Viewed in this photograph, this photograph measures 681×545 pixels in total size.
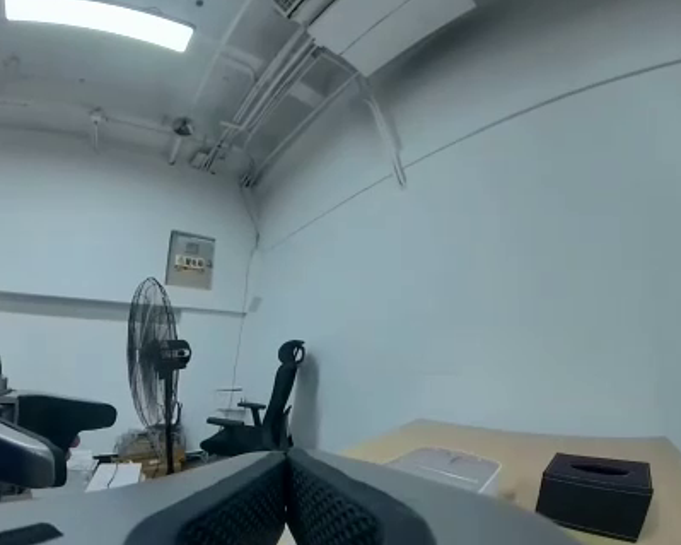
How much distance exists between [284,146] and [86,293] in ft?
7.265

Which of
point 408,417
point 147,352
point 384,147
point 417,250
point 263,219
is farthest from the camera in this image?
point 263,219

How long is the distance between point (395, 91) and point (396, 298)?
1427mm

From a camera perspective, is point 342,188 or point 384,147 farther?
point 342,188

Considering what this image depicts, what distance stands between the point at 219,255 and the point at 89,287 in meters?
1.238

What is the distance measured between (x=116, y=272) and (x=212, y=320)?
0.973 metres

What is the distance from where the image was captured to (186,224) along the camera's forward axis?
88.59 inches

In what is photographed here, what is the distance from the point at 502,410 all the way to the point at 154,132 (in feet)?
10.861

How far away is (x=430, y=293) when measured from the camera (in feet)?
4.168

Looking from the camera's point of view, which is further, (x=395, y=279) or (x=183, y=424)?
(x=183, y=424)

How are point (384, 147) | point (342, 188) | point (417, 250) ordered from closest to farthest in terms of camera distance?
point (417, 250)
point (384, 147)
point (342, 188)

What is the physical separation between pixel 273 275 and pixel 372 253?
1.107 metres

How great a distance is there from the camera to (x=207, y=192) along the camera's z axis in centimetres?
248.1

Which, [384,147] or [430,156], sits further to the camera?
[384,147]

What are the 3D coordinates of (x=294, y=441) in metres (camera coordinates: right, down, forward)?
(-0.325, 1.308, 1.707)

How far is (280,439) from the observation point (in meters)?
1.357

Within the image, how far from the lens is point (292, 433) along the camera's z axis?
174.6 cm

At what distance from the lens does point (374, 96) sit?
1826mm

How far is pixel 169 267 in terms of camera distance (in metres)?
2.043

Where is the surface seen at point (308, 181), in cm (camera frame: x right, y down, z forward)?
(-26.4, -78.8, 222.3)

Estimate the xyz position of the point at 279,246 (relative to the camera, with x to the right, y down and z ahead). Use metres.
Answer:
(-0.563, -0.247, 2.368)

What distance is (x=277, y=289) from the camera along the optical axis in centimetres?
225.3

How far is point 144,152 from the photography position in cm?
209.6
